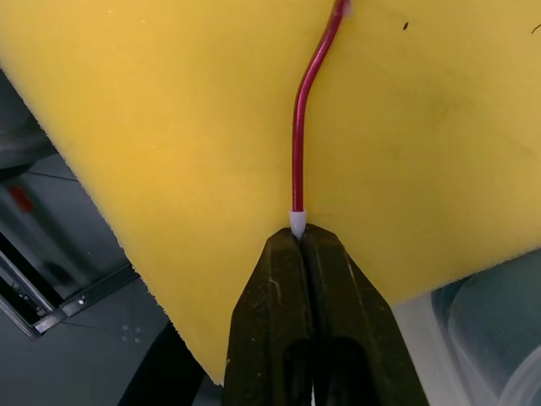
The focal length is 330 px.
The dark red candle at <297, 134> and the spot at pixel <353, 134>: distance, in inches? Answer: 0.7 inches
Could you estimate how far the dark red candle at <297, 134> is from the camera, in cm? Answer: 9.0 centimetres
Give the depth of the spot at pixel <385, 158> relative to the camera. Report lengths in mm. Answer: 97 millimetres
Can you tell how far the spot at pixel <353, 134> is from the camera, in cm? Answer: 9.5 centimetres
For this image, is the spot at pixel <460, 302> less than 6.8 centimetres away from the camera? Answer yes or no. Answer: no
